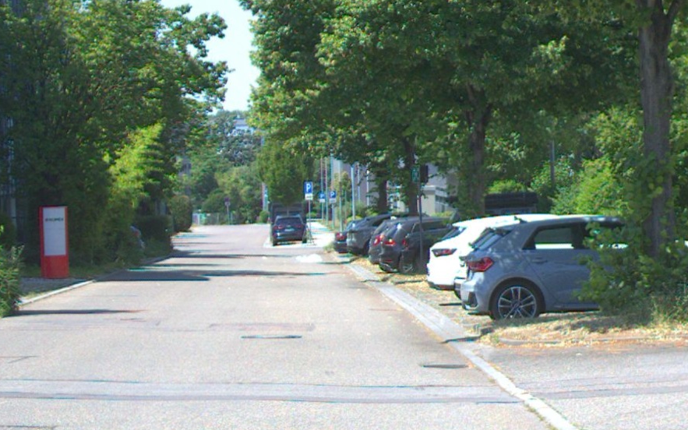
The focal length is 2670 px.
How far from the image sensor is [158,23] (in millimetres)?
71295

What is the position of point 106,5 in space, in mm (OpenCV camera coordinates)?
(-6536, -5709, 73933)

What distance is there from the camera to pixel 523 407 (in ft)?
72.3

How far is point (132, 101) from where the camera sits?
237 ft

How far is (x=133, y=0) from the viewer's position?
71.2m

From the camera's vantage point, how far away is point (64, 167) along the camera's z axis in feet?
233

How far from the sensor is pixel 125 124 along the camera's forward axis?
2784 inches

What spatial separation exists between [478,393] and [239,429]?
4.67 meters

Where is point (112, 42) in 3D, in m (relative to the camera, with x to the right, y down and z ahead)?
(-6.10, -4.52, 70.74)

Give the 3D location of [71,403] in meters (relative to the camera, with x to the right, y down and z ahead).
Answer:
(-2.27, 1.56, 22.29)

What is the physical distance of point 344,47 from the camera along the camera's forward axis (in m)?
59.4

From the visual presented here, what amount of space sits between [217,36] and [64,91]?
4369 mm

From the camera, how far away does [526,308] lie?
1358 inches

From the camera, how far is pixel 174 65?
7155cm
